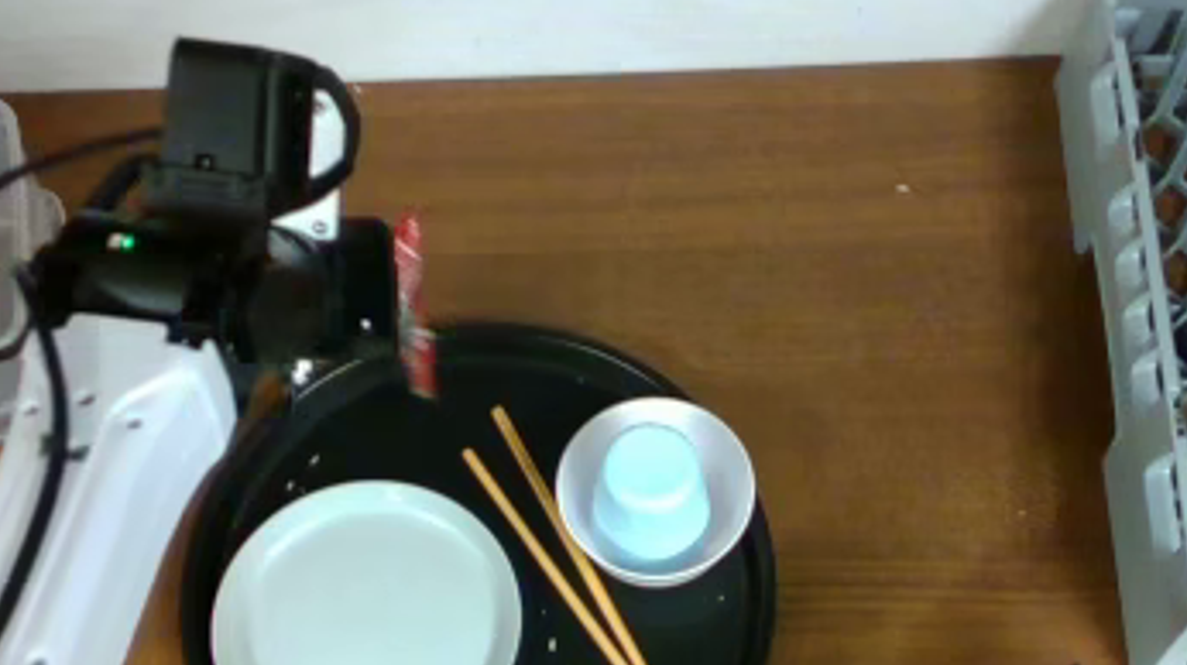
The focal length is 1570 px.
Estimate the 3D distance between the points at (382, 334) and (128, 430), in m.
0.237
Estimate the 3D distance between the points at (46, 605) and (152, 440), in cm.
7.1
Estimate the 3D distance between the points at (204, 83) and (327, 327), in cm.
15.5
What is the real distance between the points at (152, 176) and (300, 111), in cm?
6.6
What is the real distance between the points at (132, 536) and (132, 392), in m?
0.050
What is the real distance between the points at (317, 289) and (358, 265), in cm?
4.9
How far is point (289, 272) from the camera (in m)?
0.606
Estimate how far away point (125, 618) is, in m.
0.517
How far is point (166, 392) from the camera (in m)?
0.531
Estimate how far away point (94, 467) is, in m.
0.510
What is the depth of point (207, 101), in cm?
60.6
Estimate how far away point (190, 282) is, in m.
0.554
